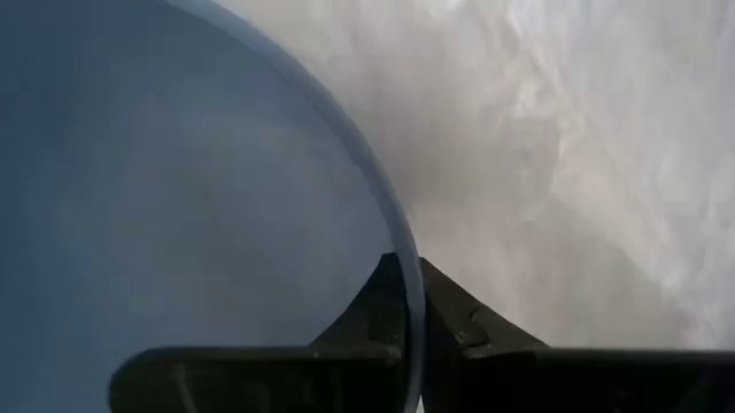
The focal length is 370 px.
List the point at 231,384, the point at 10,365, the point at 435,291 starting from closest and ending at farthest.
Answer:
the point at 231,384 < the point at 435,291 < the point at 10,365

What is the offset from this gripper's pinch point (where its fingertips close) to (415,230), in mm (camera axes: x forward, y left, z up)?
(46, -7, 10)

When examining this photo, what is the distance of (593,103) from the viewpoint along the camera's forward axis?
13.4 centimetres

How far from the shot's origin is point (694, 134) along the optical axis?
13.6 centimetres

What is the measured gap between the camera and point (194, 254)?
0.132 meters

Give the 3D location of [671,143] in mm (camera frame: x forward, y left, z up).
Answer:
(137, -112, 24)

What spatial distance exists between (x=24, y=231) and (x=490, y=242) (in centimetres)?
17.3

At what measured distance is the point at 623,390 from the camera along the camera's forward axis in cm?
3.6

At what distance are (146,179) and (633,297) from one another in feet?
0.656

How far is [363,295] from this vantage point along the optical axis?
7.8 cm

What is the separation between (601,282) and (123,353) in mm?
192

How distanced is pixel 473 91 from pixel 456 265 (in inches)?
2.82

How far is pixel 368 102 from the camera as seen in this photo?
0.456 feet

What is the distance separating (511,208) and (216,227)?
113 mm

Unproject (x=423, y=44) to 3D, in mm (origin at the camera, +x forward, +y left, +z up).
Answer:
(131, -18, 58)

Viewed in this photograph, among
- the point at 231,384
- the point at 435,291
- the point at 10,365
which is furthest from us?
the point at 10,365

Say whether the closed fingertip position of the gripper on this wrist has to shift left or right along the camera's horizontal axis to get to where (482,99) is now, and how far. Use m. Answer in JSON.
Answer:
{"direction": "right", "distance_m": 0.030}

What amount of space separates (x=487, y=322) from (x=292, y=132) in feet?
0.275

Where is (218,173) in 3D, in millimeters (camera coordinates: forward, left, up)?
(125, 52, 12)

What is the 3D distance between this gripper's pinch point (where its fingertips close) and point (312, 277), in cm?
3.5

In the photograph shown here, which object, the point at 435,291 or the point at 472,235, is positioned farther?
the point at 472,235

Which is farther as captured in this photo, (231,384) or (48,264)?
(48,264)

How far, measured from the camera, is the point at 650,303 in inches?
6.32

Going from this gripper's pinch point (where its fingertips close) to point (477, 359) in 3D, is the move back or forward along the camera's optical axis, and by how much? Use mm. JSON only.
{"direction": "back", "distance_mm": 56}

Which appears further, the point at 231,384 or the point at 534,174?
the point at 534,174

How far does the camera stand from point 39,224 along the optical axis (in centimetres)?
12.9

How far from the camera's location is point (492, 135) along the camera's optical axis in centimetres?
14.0
